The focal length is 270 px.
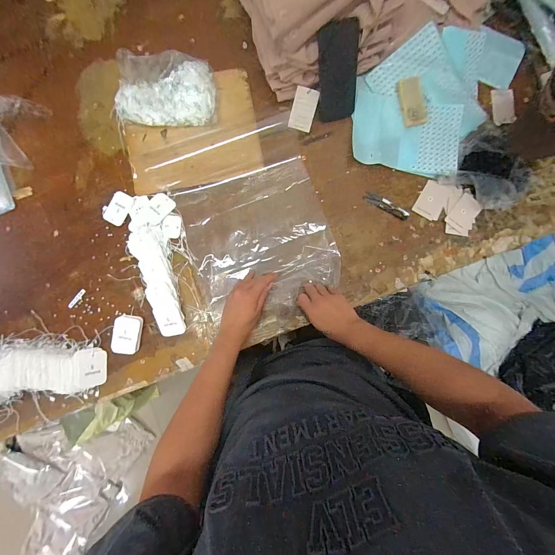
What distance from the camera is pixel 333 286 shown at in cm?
54.1

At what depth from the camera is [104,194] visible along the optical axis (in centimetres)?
58.2

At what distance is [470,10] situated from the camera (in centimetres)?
55.1

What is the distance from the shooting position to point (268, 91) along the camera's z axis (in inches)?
23.14

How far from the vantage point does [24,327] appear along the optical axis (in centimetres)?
56.6

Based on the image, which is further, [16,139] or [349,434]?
[16,139]

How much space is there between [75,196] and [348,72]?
623 mm

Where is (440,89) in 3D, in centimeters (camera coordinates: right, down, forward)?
(35.0, -40.3, 57.3)

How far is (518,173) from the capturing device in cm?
54.4

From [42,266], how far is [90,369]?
253 millimetres

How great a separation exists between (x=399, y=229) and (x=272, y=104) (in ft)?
1.285

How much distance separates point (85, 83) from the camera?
0.584 meters

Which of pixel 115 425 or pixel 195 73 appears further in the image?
pixel 115 425

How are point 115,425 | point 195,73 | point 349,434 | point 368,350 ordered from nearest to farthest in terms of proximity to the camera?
point 349,434, point 368,350, point 195,73, point 115,425

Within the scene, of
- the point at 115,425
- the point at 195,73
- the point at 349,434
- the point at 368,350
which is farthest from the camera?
the point at 115,425

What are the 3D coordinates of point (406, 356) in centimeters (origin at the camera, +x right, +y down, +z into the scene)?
(19.0, 11.6, 39.3)

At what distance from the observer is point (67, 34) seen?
58.5 cm

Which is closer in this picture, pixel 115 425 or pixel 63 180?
pixel 63 180

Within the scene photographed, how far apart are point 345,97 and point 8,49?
72.8cm

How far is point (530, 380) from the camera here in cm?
85.6

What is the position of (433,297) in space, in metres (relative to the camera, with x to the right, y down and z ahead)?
(0.575, 0.073, 0.987)

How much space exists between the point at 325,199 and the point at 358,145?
13.1 cm

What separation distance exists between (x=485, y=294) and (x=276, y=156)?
2.852ft
